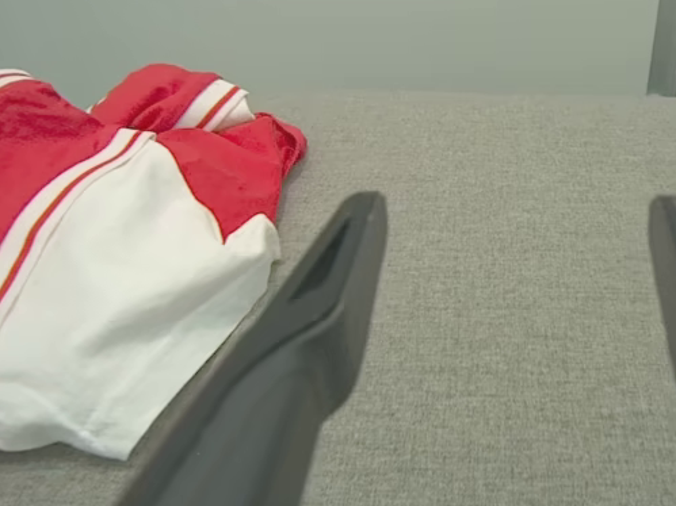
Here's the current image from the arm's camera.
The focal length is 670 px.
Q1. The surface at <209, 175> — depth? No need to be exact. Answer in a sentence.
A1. The camera is 0.33 metres from the surface at <209, 175>.

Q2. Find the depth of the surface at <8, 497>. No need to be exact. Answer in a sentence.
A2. The depth is 0.25 metres.

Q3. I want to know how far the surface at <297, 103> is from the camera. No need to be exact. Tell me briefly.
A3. Around 0.48 metres.

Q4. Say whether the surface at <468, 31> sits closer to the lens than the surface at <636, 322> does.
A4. no

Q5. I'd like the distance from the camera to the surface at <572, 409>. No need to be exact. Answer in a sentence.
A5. The surface at <572, 409> sits about 0.23 metres away.

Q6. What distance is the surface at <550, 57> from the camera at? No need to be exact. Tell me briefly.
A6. Roughly 0.72 metres from the viewpoint.

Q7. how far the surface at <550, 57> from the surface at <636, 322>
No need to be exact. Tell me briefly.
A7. Around 0.55 metres.

